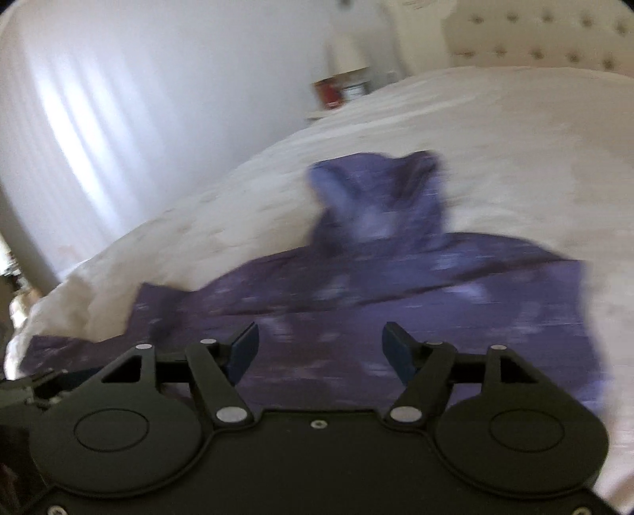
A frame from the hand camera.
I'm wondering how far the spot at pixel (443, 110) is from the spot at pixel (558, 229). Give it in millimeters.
about 531 millimeters
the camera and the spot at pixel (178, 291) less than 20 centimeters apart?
no
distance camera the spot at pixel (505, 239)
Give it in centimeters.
about 27.7 centimeters
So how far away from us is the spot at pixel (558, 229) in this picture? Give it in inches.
about 10.5 inches
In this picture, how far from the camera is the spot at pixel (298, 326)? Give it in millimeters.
about 303 millimeters
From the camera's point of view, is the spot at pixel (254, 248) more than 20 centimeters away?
yes
